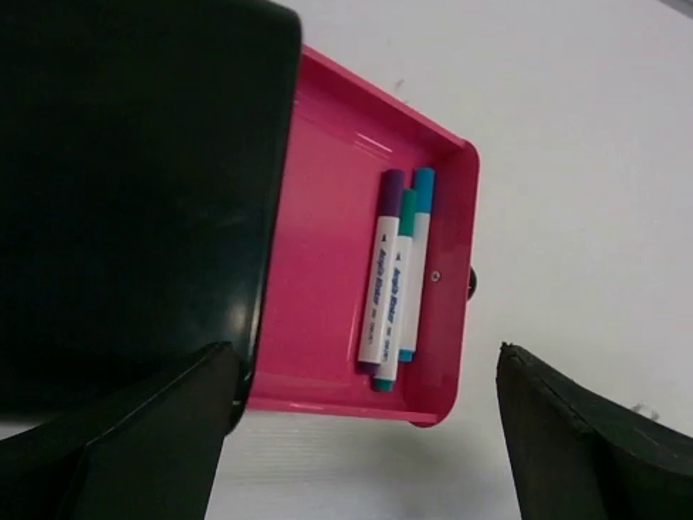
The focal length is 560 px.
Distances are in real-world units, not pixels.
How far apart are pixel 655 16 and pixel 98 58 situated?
69.3 cm

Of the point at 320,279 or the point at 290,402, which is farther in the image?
the point at 320,279

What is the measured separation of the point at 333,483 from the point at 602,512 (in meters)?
0.364

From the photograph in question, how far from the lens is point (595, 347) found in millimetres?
545

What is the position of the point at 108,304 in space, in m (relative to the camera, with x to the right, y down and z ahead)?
(-0.082, 0.016, 0.198)

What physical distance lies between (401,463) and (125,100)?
0.340 m

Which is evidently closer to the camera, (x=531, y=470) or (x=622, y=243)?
(x=531, y=470)

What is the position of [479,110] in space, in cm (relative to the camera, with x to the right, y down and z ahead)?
(12.5, -14.1, 52.2)

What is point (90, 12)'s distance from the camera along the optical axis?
0.688 feet

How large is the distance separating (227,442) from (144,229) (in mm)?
224

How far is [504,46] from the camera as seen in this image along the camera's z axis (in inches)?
21.59

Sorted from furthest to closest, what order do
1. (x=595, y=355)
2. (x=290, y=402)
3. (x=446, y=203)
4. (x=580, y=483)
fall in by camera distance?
(x=595, y=355) > (x=446, y=203) > (x=290, y=402) > (x=580, y=483)

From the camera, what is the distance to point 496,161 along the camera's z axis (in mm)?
522

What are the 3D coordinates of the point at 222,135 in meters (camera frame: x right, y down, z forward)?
(-0.048, -0.048, 0.223)

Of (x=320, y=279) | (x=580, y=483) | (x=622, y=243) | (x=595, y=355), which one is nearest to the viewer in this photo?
(x=580, y=483)

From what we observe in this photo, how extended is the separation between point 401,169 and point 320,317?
103 millimetres

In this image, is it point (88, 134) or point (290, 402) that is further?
point (290, 402)

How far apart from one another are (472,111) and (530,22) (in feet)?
0.451

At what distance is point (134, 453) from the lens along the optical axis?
0.094 metres

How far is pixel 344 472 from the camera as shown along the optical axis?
41.5 centimetres

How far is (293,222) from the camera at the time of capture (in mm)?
292

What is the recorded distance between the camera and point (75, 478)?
0.252ft

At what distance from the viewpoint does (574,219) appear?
0.556m
